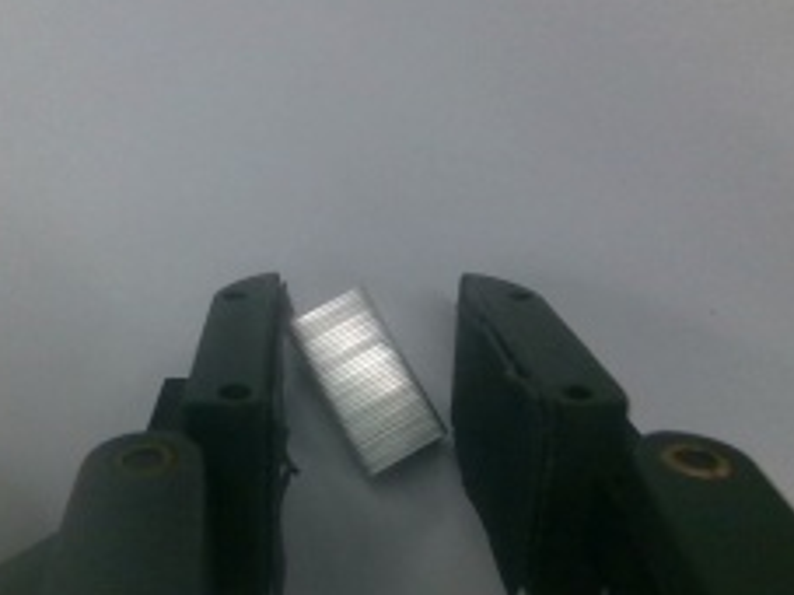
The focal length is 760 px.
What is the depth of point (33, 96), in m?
0.124
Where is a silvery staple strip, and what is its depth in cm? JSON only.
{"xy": [372, 393], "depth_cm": 10.5}
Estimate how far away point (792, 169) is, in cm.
11.6
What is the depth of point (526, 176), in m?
0.118
